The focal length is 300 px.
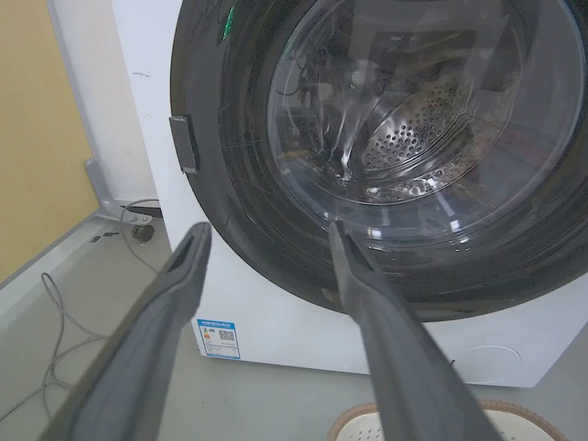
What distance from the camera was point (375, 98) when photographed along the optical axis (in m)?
0.336

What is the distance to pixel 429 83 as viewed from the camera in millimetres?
325

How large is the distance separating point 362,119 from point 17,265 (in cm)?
91.2

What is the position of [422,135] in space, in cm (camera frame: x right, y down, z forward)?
(15.3, -10.1, 36.0)

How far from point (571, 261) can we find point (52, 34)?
1.153 metres

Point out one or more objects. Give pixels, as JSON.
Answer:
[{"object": "clear bulging glass bowl", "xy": [421, 104]}]

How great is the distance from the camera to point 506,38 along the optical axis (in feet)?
0.929

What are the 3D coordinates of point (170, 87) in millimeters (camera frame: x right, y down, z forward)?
(-122, -132, 284)

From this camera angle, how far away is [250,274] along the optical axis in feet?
1.460

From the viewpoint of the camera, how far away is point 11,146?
0.667 meters

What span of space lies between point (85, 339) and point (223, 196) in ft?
1.903

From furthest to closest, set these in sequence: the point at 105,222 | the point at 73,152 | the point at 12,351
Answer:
the point at 105,222 > the point at 73,152 > the point at 12,351

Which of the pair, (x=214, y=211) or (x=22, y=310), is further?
(x=22, y=310)

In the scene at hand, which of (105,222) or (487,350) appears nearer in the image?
(487,350)

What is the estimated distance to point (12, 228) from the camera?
0.698 meters

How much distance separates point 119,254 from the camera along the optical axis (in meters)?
0.903

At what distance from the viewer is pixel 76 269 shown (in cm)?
84.9

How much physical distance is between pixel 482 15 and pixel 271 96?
0.696ft
